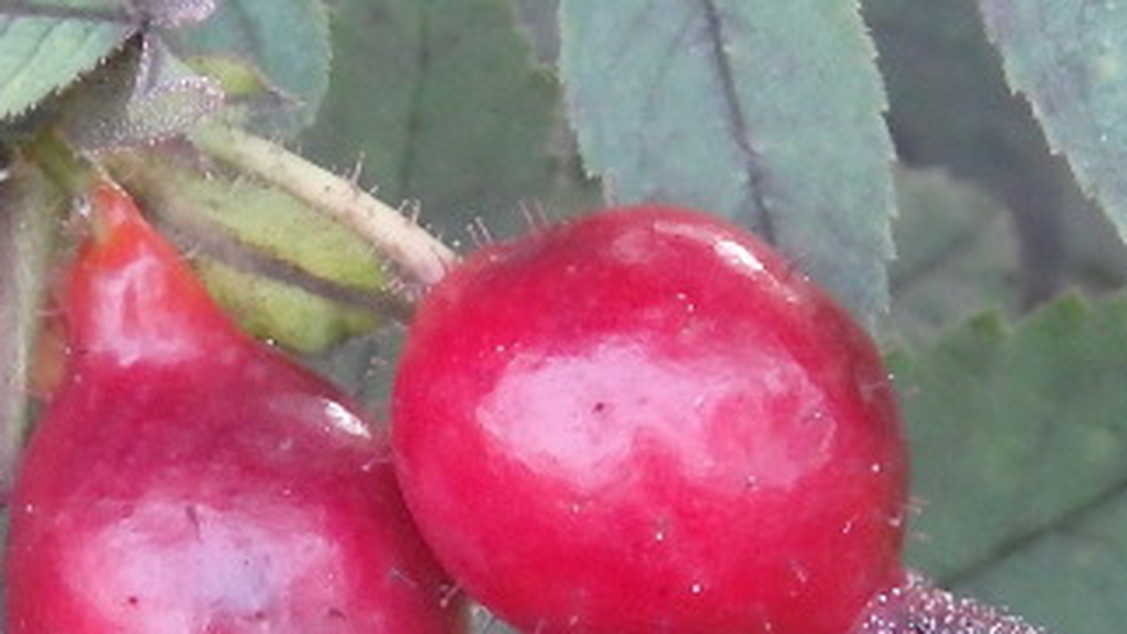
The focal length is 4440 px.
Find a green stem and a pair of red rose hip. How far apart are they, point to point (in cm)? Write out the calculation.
Green stem: pixel (330, 201), depth: about 16.2 cm
Pair of red rose hip: pixel (519, 499), depth: about 15.0 cm
Difference in the image plane: about 1.3 cm
Depth difference = 16.2 - 15.0 = 1.2 cm
Total distance = sqrt(difference in the image plane^2 + depth difference^2) = sqrt(1.3^2 + 1.2^2) = 1.8 cm
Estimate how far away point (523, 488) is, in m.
0.15
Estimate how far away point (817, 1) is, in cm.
16.5
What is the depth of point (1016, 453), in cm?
18.5
